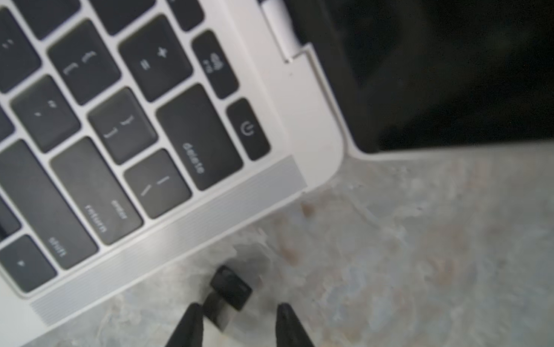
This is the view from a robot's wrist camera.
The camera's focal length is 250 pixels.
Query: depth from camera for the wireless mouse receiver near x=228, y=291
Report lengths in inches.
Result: 3.8 in.
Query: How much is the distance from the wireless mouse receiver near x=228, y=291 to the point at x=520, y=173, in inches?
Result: 4.4 in.
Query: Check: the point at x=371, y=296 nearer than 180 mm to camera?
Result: Yep.
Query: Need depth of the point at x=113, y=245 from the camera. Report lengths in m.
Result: 0.081 m.
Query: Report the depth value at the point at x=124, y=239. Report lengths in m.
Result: 0.081 m.
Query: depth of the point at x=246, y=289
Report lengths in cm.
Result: 9.8 cm.
